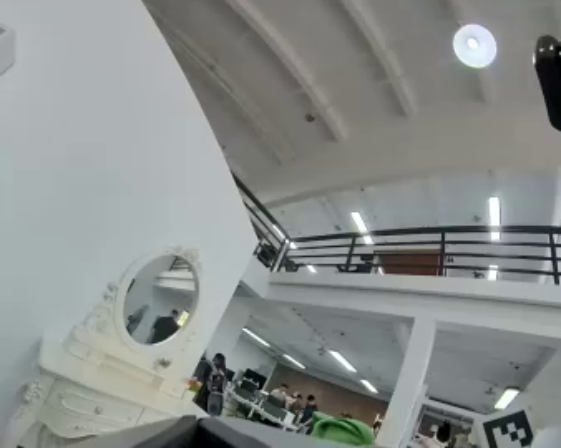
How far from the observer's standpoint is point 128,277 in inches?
45.27

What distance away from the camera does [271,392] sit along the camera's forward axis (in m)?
6.227

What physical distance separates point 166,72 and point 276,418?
7271 millimetres

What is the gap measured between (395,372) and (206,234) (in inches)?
223.38

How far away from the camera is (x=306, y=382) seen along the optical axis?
258.04 inches

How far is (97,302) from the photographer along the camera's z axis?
101.7cm

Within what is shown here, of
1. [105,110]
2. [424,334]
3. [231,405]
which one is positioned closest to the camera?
[105,110]

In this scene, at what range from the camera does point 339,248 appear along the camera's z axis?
4716 mm

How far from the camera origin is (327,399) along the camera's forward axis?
601.5 cm

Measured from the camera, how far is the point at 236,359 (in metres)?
5.704

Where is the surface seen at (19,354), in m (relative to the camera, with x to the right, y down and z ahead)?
(-1.204, 0.548, 0.632)

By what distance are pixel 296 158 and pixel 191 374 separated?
5983mm

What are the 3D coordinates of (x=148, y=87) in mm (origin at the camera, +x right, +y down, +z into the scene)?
(-794, -969, 1501)

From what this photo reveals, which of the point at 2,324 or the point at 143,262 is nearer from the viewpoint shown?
the point at 2,324

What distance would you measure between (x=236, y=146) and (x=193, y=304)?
5.260m

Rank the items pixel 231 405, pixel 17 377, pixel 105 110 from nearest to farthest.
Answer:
pixel 17 377
pixel 105 110
pixel 231 405

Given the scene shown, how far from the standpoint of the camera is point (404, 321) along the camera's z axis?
3065 millimetres

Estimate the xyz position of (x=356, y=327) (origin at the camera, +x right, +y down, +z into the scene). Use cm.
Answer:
(151.3, 187.0, 459.3)

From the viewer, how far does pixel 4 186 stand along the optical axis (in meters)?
0.752

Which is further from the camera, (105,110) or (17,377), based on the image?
(105,110)

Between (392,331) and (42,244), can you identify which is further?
(392,331)

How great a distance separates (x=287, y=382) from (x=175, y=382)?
6.713 m

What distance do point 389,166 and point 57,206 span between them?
5400 millimetres
